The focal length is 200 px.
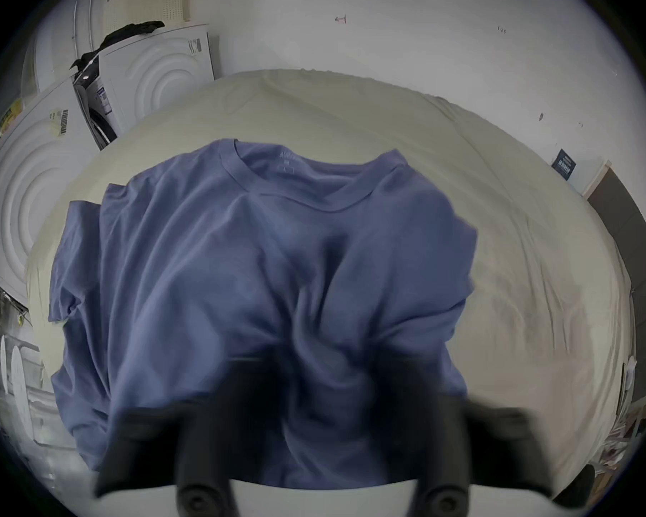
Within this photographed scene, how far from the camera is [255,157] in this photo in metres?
0.172

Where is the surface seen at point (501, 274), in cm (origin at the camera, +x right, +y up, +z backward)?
(16.2, -1.4, -13.7)

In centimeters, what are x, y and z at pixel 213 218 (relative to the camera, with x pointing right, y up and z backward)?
(-8.6, 3.1, -14.4)

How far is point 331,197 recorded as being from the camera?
5.77 inches

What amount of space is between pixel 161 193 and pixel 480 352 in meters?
0.307

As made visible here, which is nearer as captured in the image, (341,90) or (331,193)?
(331,193)

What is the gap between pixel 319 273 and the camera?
122mm

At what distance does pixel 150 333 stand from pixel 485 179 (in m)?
0.392

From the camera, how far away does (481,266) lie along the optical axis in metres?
0.140

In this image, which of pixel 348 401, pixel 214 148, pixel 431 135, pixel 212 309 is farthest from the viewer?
pixel 431 135

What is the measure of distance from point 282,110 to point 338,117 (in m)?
0.092

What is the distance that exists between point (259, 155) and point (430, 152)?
219 millimetres

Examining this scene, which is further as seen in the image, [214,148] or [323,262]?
[214,148]

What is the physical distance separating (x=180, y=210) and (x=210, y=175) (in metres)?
0.047

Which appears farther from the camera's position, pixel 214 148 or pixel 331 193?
pixel 214 148

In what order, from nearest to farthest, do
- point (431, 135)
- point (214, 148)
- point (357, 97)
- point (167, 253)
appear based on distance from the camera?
1. point (167, 253)
2. point (214, 148)
3. point (431, 135)
4. point (357, 97)

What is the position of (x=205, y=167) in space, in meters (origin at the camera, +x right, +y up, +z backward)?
(-0.122, 0.094, -0.174)

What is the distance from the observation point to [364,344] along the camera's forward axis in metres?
0.103

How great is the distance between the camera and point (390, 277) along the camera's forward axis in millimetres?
113

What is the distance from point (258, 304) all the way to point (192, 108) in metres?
0.491

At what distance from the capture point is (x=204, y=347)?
9.7 centimetres

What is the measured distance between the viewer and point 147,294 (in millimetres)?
112

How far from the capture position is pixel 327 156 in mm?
197
